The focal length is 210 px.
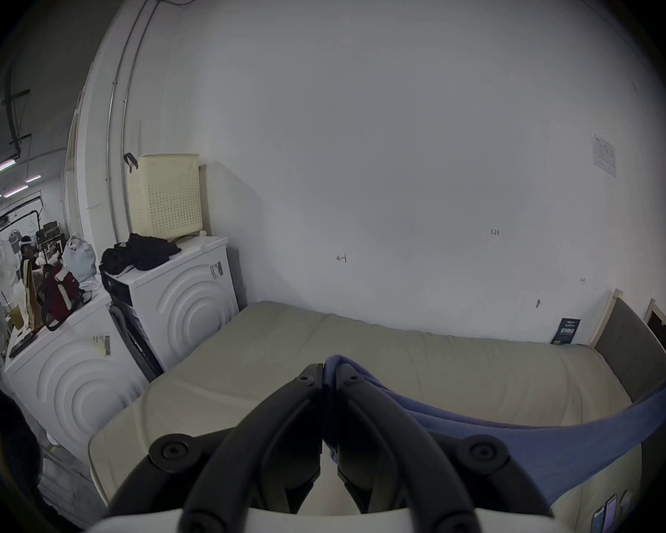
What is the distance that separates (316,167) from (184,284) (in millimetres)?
782

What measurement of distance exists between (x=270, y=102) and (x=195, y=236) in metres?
0.845

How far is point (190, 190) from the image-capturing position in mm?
976

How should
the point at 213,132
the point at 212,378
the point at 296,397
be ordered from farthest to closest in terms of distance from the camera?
the point at 213,132, the point at 212,378, the point at 296,397

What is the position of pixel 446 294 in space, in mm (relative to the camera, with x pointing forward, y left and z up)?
(849, -501, -121)

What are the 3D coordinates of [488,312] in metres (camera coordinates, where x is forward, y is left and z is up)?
(0.794, -0.714, -0.203)

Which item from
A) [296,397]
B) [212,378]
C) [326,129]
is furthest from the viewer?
[326,129]

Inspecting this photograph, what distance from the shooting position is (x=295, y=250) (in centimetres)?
104.2

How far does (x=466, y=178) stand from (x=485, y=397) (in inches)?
31.07

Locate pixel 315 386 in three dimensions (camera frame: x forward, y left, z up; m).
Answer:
(0.082, 0.007, -0.052)

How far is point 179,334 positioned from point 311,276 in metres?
0.701

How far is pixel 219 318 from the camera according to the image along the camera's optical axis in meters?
1.013

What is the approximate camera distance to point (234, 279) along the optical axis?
4.197 ft

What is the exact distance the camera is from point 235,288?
1303 millimetres

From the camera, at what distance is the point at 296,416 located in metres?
0.064

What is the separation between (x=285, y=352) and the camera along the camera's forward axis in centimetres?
75.6

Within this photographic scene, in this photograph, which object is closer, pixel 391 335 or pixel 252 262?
pixel 391 335

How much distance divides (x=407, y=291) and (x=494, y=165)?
2.148ft

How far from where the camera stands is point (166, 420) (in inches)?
15.72

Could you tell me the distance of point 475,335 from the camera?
84.7 centimetres

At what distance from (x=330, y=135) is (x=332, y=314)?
2.688ft

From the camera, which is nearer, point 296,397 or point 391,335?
point 296,397
